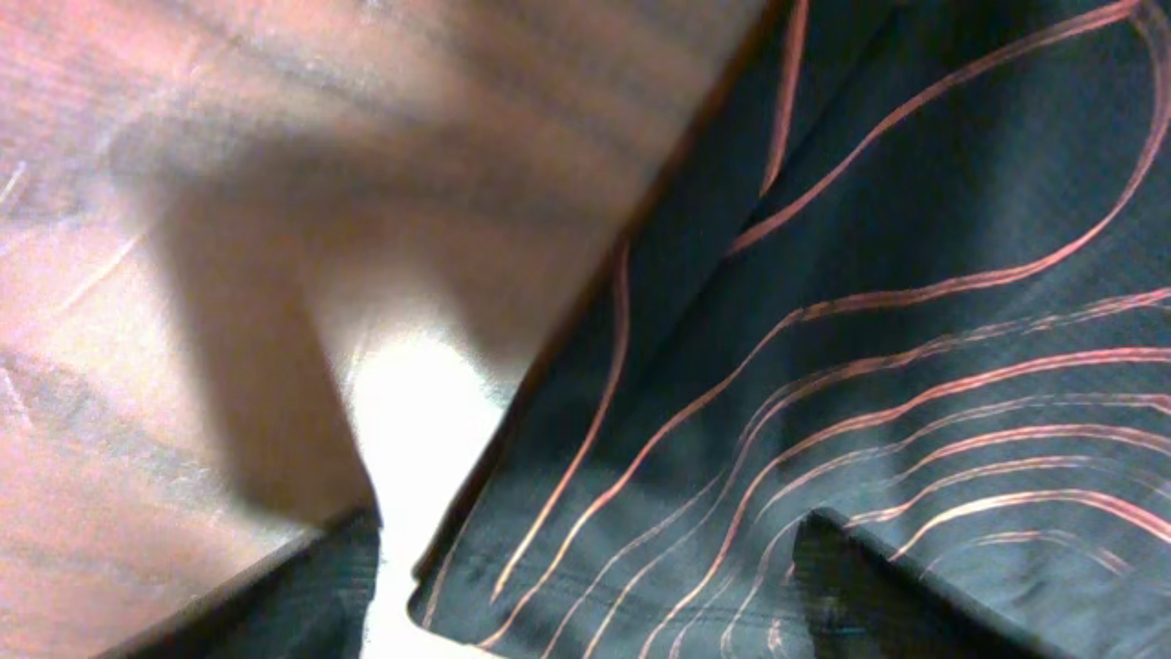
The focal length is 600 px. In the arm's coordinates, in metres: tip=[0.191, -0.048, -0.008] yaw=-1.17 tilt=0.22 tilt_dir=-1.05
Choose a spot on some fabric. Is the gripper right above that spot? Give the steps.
Fabric: at (868, 346)
Spot straight below the gripper: (576, 514)
Gap right in the picture ~ 0.050 m
Gap up in the picture ~ 0.028 m
Picture right, in the arm's axes = (cos(yaw), sin(yaw)) = (cos(-1.17), sin(-1.17)) = (0.390, -0.921)
Picture up, in the arm's axes = (-sin(yaw), cos(yaw)) = (0.921, 0.390)
Move = gap right * picture right + gap up * picture up = 0.050 * (0.390, -0.921) + 0.028 * (0.921, 0.390) = (0.045, -0.035) m
New position = tip + move = (0.191, -0.048) + (0.045, -0.035) = (0.236, -0.083) m
Length of the move = sqrt(0.045**2 + (-0.035)**2) = 0.057 m
Lined up (within 0.02 m)? 0.057 >= 0.02, so no
